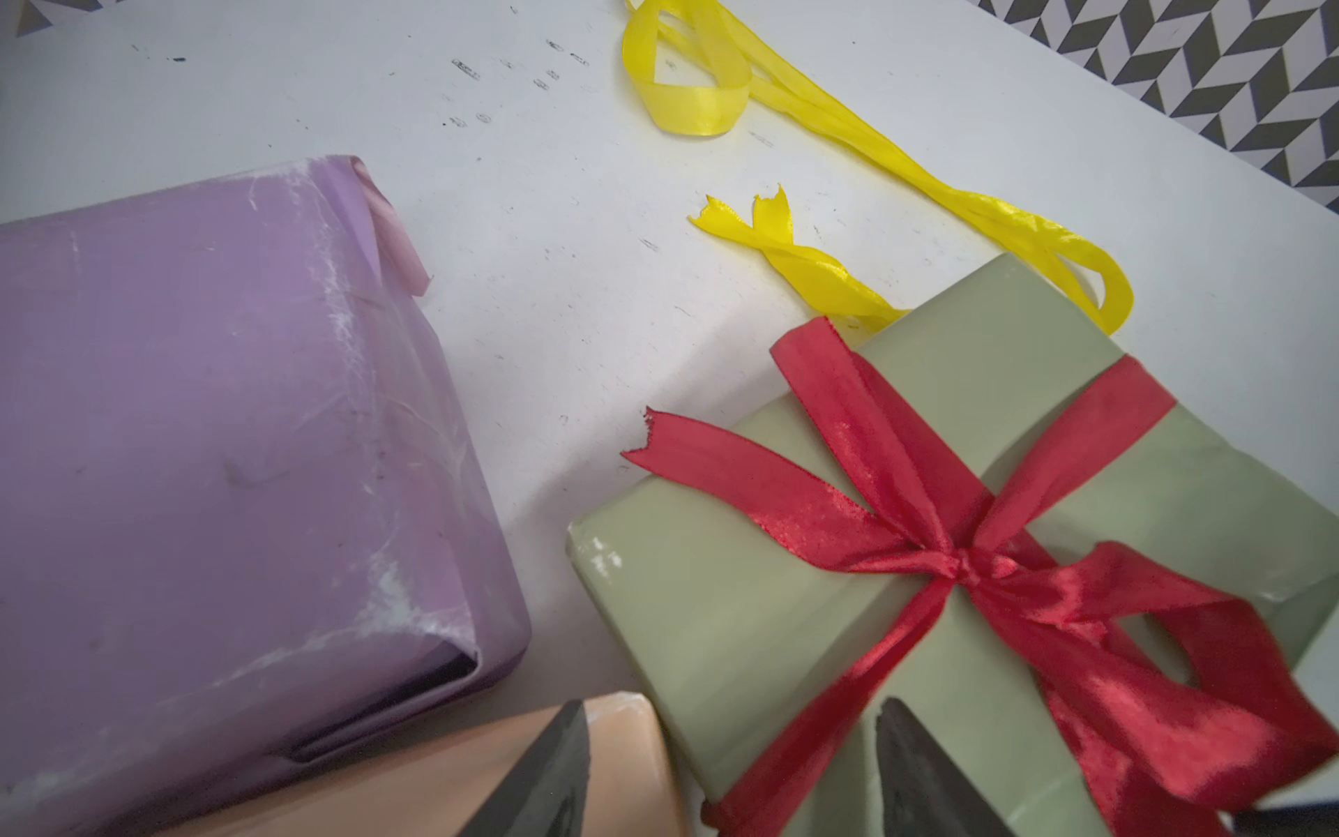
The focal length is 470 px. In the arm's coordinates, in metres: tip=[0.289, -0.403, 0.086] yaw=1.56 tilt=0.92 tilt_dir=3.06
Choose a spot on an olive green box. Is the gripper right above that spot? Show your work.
Olive green box: at (724, 602)
Where the gripper would land: (698, 703)
Error right in the picture ≈ 0.006 m
Error up in the picture ≈ 0.020 m
Picture right, in the arm's axes = (cos(yaw), sin(yaw)) = (cos(1.56), sin(1.56)) = (0.011, 1.000)
Picture up, in the arm's axes = (-sin(yaw), cos(yaw)) = (-1.000, 0.011)
Move = error right · picture right + error up · picture up = 0.006 · (0.011, 1.000) + 0.020 · (-1.000, 0.011) = (-0.020, 0.006) m
New position = tip + move = (0.289, -0.403) + (-0.020, 0.006) = (0.269, -0.397) m
Distance to move = √((-0.020)² + 0.006²) = 0.021 m
Lined up (within 0.02 m)? 0.021 ≥ 0.02, so no
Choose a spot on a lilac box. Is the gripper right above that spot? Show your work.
Lilac box: at (217, 434)
Where the gripper would land: (698, 703)
Error right in the picture ≈ -0.108 m
Error up in the picture ≈ 0.050 m
Picture right, in the arm's axes = (cos(yaw), sin(yaw)) = (cos(1.56), sin(1.56)) = (0.011, 1.000)
Picture up, in the arm's axes = (-sin(yaw), cos(yaw)) = (-1.000, 0.011)
Move = error right · picture right + error up · picture up = -0.108 · (0.011, 1.000) + 0.050 · (-1.000, 0.011) = (-0.051, -0.107) m
New position = tip + move = (0.289, -0.403) + (-0.051, -0.107) = (0.238, -0.510) m
Distance to move = √((-0.051)² + (-0.107)²) = 0.119 m
Lined up (within 0.02 m)? 0.119 ≥ 0.02, so no
